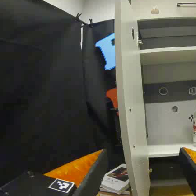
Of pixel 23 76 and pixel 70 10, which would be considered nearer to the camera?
pixel 23 76

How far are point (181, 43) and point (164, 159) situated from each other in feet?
2.412

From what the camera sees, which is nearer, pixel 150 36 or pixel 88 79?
pixel 150 36

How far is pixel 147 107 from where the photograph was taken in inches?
28.82

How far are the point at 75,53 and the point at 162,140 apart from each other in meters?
0.950

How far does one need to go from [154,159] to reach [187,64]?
630mm

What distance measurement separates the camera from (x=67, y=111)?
41.81 inches

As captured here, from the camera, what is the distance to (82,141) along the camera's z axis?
1.170 meters

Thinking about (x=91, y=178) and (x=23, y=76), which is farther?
(x=23, y=76)

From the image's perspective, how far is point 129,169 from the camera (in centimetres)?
29.2

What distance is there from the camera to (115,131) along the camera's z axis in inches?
48.14

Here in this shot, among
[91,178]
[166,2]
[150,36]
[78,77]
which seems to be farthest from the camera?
[78,77]

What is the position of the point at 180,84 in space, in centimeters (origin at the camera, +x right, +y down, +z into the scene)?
(41.6, -7.5, 65.8)

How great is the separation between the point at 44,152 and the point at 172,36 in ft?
3.559

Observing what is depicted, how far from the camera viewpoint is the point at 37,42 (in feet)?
2.676

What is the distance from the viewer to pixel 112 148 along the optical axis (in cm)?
125.3

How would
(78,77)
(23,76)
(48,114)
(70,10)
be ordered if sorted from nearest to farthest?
(23,76) → (48,114) → (78,77) → (70,10)

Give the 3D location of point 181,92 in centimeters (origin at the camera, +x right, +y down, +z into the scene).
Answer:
(42.1, -2.9, 65.9)

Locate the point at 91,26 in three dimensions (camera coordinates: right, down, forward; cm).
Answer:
(-11.1, -72.5, 120.9)

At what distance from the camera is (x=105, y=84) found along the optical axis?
3.918 ft

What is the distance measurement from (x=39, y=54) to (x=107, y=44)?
0.574m

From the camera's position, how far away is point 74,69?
1135mm

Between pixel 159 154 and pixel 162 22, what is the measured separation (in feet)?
1.956
